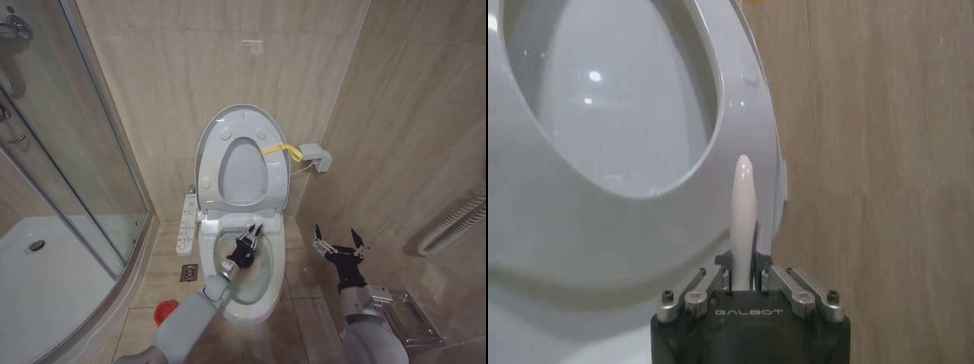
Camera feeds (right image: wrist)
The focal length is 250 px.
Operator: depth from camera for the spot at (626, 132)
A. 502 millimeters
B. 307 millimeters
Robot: B
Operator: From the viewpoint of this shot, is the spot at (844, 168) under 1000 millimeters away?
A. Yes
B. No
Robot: A
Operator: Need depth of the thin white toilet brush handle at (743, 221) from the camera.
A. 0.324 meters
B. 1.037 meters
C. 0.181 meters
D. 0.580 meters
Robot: C
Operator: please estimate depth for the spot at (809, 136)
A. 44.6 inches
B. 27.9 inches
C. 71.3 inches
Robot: B
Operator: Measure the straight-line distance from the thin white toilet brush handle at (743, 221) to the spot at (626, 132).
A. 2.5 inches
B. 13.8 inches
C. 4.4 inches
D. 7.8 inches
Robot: D
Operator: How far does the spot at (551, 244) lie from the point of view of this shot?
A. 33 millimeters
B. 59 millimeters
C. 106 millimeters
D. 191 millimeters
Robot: D
